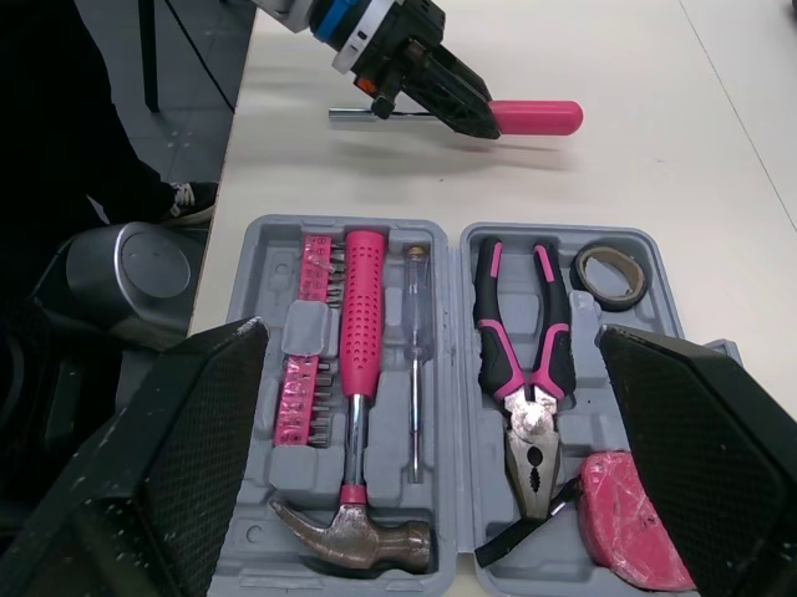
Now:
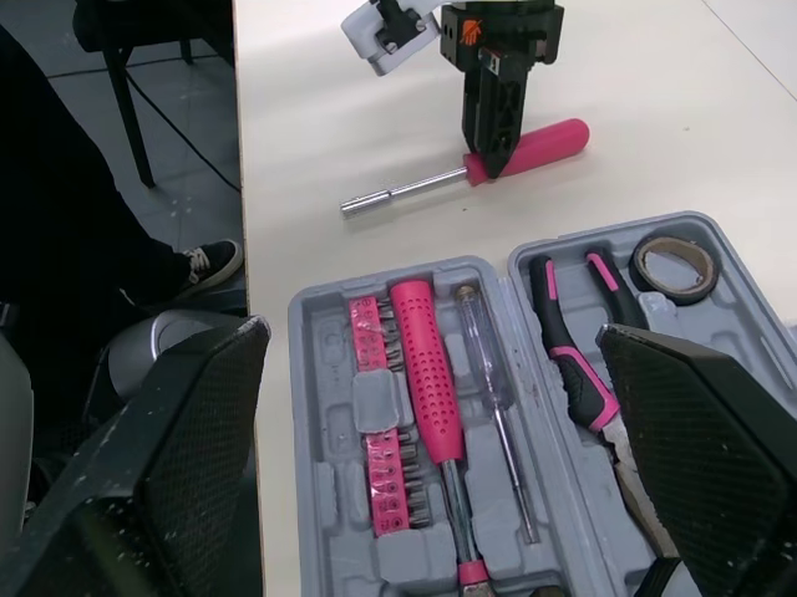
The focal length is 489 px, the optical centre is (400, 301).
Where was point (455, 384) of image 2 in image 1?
[383, 332]
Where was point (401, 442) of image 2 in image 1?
[320, 370]
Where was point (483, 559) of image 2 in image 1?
[366, 485]
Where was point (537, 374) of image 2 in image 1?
[459, 338]
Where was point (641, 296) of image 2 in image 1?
[573, 293]
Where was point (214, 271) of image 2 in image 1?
[197, 210]
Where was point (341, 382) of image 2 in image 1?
[280, 308]
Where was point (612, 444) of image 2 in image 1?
[509, 413]
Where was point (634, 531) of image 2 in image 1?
[507, 490]
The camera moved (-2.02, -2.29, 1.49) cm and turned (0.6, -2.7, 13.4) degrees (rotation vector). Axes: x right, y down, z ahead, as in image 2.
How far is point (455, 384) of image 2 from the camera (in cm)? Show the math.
Match in image 1: (383, 332)
Lens distortion: small
Corrected for the turn = (383, 332) rotated by (-0.6, 2.7, -13.4) degrees = (414, 338)
Shift in y = 338 - 384 = -46 px
Pixels from centre = 338 - 301 = 37 px
Depth = (focal length · move down - pixels from centre · move ahead) / shift = (489 · (-2.29) - 37 · 1.49) / (-46) = (-1119.81 - 55.13) / (-46) = -1174.94 / (-46) = 25.5 cm
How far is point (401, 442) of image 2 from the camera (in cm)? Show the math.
Match in image 1: (320, 370)
Lens distortion: small
Corrected for the turn = (320, 370) rotated by (-0.6, 2.7, -13.4) degrees = (362, 389)
Shift in y = 389 - 442 = -53 px
Pixels from centre = 389 - 301 = 88 px
Depth = (focal length · move down - pixels from centre · move ahead) / shift = (489 · (-2.29) - 88 · 1.49) / (-53) = (-1119.81 - 131.12) / (-53) = -1250.93 / (-53) = 23.6 cm
